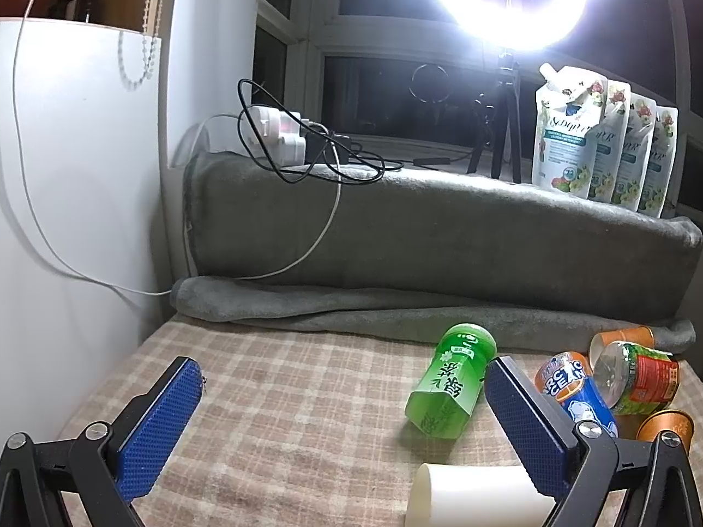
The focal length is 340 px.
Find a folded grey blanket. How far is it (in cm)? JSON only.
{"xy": [432, 248], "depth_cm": 40.6}
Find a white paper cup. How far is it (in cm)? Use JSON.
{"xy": [470, 513], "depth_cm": 14.1}
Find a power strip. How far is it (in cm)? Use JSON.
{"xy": [280, 137], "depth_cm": 39.6}
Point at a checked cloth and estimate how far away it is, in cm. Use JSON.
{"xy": [269, 434], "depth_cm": 26.5}
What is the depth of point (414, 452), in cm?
25.8
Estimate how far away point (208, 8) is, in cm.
41.0
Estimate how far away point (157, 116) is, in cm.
39.1
